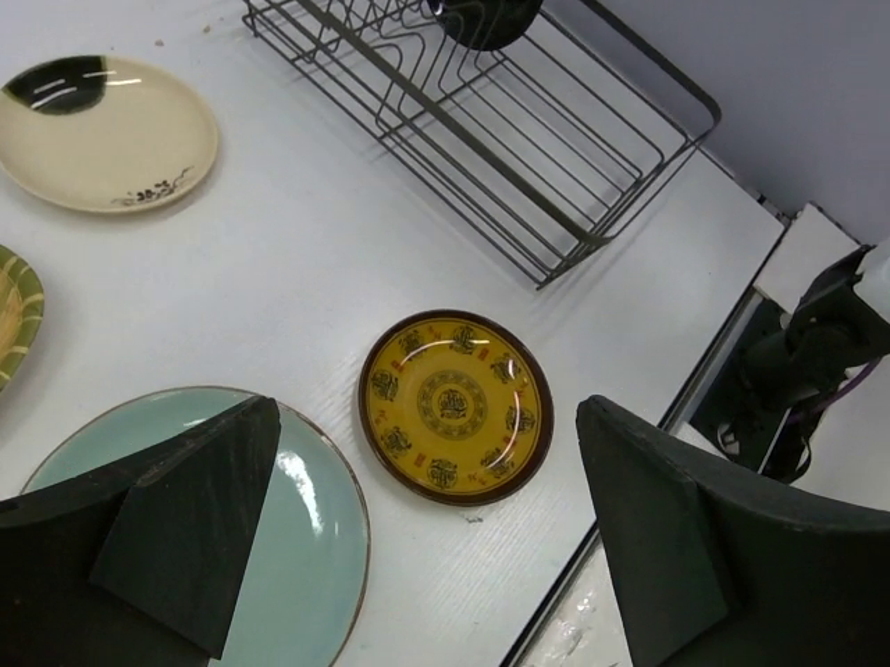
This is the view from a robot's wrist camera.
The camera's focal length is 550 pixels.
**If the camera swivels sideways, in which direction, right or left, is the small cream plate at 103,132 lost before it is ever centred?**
Right.

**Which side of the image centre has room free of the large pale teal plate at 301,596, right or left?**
Right.

